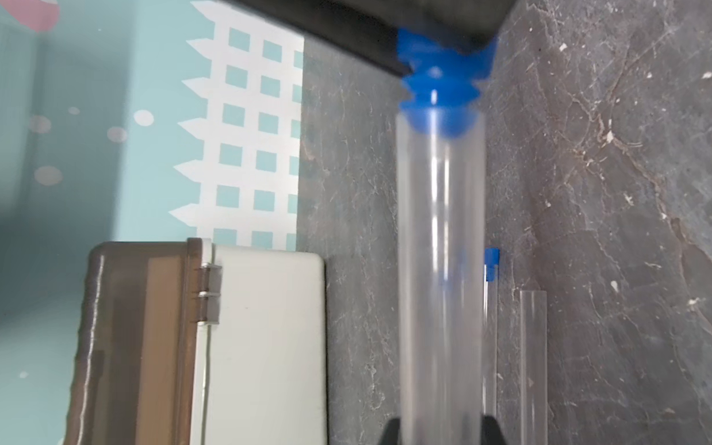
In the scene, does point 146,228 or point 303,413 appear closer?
point 303,413

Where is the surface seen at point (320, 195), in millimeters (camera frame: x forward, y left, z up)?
(530, 40, 33)

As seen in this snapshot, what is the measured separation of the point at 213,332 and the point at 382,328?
0.541ft

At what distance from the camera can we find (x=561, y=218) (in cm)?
19.6

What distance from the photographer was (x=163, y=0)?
0.635 m

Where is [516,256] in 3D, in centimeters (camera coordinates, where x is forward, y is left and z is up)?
(22.2, -10.0, -2.0)

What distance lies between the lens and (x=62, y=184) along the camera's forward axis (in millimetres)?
551

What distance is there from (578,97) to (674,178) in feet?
0.227

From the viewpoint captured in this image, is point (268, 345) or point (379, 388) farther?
point (268, 345)

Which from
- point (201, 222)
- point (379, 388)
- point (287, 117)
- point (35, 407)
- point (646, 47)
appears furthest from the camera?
point (287, 117)

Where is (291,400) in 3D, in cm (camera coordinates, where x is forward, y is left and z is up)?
(42.7, 6.1, -17.4)

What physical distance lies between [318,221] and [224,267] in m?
0.137

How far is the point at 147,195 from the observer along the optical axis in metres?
0.586

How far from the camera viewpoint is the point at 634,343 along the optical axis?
0.511ft

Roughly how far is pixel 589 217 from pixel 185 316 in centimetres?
36.7

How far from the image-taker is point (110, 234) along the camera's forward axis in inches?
22.15

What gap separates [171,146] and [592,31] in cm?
56.2

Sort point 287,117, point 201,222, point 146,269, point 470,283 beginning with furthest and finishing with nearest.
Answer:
point 287,117, point 201,222, point 146,269, point 470,283

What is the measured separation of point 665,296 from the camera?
145 millimetres

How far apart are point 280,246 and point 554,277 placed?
0.495m

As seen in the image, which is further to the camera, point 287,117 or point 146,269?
point 287,117

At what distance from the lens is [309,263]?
478mm

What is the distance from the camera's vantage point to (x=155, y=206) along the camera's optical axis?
0.587 metres
